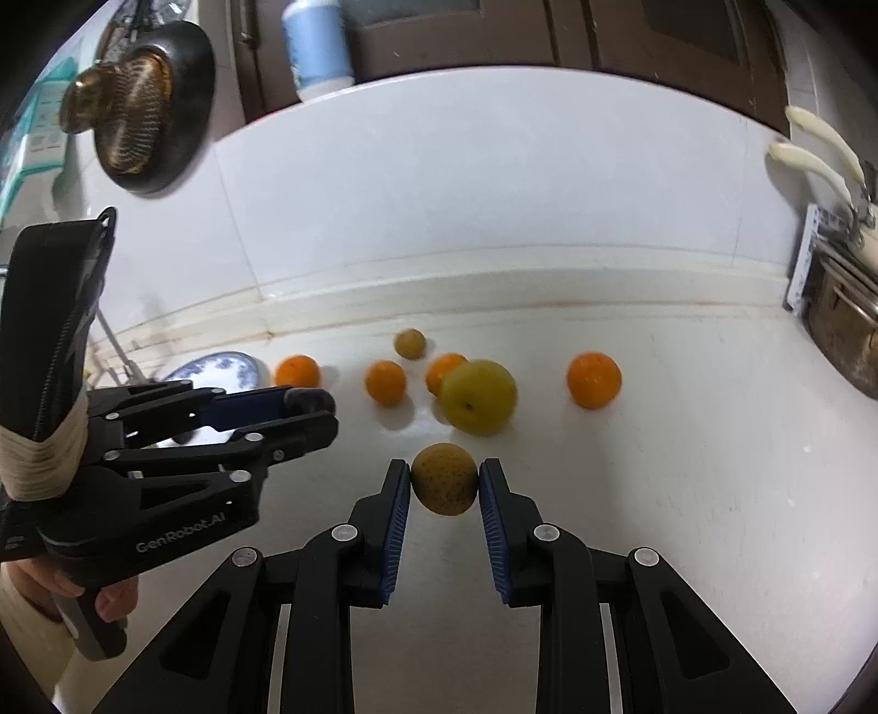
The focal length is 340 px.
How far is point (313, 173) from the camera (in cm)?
26.2
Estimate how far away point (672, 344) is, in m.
0.264
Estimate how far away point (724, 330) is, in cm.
27.0
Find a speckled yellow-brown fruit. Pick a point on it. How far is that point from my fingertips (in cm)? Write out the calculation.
Where the fingertips would meet: at (446, 470), depth ≈ 12.9 cm
Speckled yellow-brown fruit: at (443, 469), depth ≈ 11.7 cm
Forward = object depth - fingertip depth = 11.7 - 12.9 = -1.2 cm
Right of the fingertips ≈ -0.1 cm
Down from the fingertips ≈ -0.4 cm
Straight-line distance = √(forward² + right² + down²) = √((-1.2)² + (-0.1)² + (-0.4)²) = 1.3 cm
